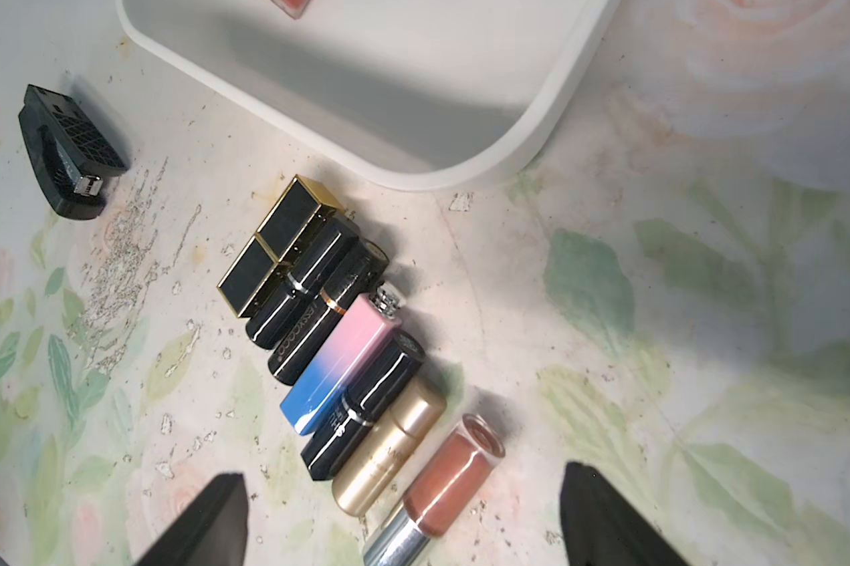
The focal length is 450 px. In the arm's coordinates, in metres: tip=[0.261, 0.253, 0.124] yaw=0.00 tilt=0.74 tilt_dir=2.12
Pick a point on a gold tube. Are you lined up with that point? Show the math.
Gold tube: at (393, 440)
Spot straight below the gripper: (508, 395)
Offset right in the picture ≈ -0.047 m
Offset up in the picture ≈ -0.019 m
Picture right, in the arm's axes = (cos(yaw), sin(yaw)) = (cos(0.00), sin(0.00)) = (1.000, 0.000)
Picture up, in the arm's axes = (-sin(yaw), cos(yaw)) = (0.000, 1.000)
Move = offset right × picture right + offset up × picture up = -0.047 × (1.000, 0.000) + (-0.019) × (0.000, 1.000) = (-0.047, -0.019) m
New position = tip + move = (0.261, 0.253) + (-0.047, -0.019) = (0.214, 0.234) m
Length of the move = √((-0.047)² + (-0.019)²) = 0.051 m
Lined up (within 0.02 m)? 0.051 ≥ 0.02, so no
